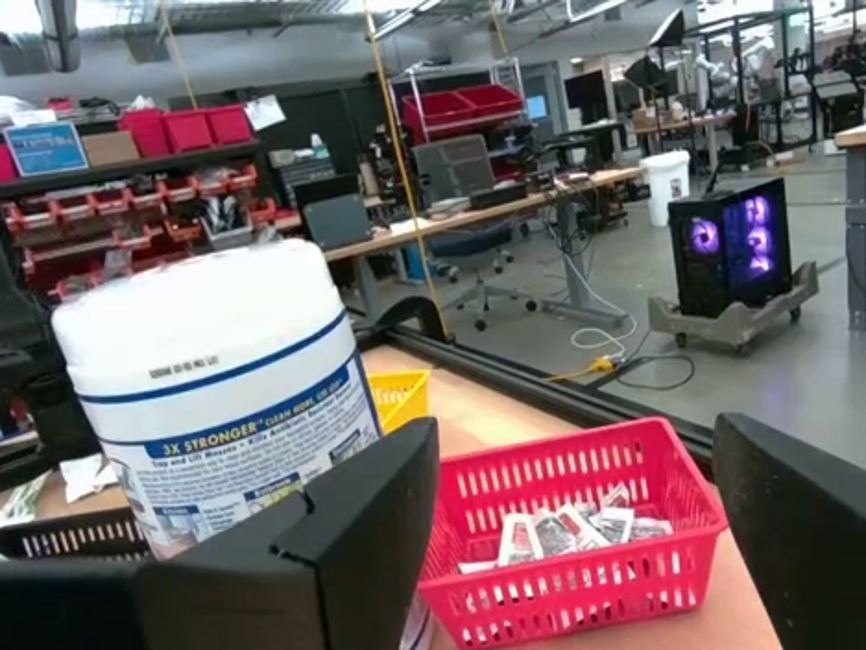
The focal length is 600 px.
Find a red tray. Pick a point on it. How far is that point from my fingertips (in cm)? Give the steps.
Where the fingertips would meet: pixel (572, 438), depth: about 10.9 cm
Red tray: pixel (506, 606), depth: about 30.5 cm
Forward = object depth - fingertip depth = 30.5 - 10.9 = 19.6 cm
Right of the fingertips: about -1.5 cm
Down from the fingertips: about 12.0 cm
Distance = sqrt(forward^2 + right^2 + down^2) = sqrt(19.6^2 + (-1.5)^2 + 12.0^2) = 23.0 cm
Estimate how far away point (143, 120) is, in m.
1.806
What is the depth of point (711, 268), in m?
2.586
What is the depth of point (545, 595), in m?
0.301
